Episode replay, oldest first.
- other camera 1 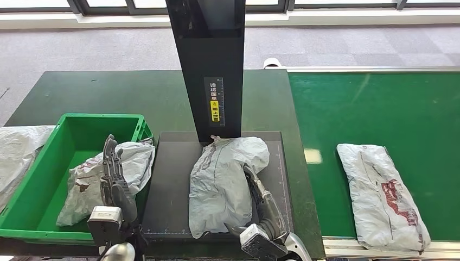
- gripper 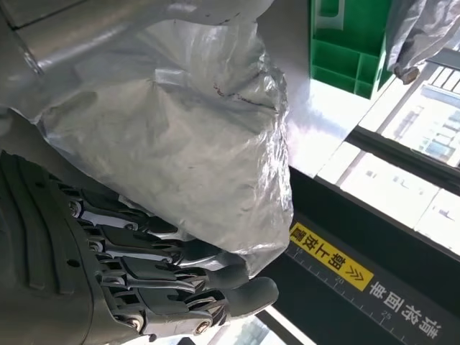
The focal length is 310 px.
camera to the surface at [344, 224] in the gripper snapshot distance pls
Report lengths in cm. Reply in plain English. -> Maybe 32.5 centimeters.
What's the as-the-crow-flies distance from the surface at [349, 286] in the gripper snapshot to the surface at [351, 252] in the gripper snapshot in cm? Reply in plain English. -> approx 3.3 centimeters
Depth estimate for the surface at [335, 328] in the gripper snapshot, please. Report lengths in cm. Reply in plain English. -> Depth: 27.9 centimeters.
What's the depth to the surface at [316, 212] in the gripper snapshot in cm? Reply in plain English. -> That's 33.7 centimeters.
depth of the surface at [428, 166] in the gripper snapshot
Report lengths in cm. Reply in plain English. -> 234.1 centimeters.
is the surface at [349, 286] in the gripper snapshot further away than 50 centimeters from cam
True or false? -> False.
